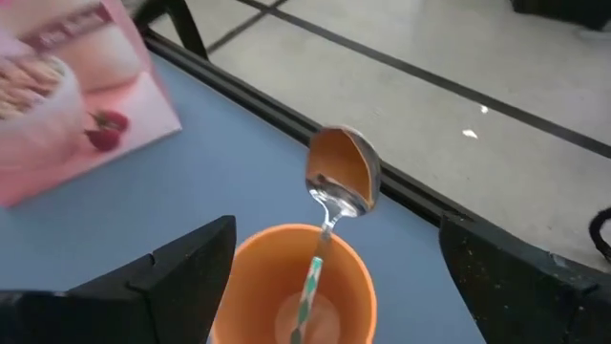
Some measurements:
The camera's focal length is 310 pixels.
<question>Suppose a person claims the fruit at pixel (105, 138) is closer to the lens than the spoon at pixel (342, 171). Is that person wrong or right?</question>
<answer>wrong</answer>
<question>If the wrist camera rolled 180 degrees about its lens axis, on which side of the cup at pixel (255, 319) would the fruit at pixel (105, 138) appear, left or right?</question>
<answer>right</answer>
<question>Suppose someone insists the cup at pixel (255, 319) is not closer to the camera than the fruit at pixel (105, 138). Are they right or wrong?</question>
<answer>wrong</answer>
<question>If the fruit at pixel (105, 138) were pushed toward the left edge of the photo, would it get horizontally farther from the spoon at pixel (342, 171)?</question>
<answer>yes</answer>
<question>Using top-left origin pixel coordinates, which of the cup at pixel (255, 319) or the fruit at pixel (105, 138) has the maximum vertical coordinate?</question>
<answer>the cup</answer>
